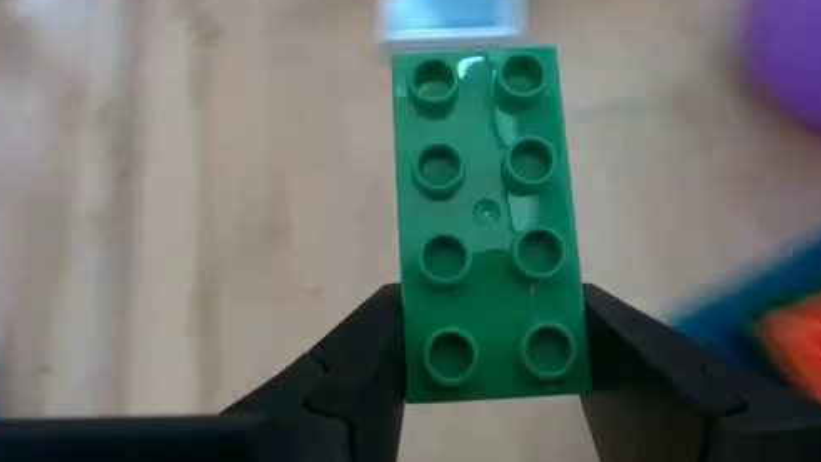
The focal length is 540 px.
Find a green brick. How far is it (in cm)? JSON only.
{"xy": [493, 299], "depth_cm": 9.4}
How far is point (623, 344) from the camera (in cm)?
7.8
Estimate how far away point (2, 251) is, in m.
0.329
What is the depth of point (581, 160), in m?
0.315
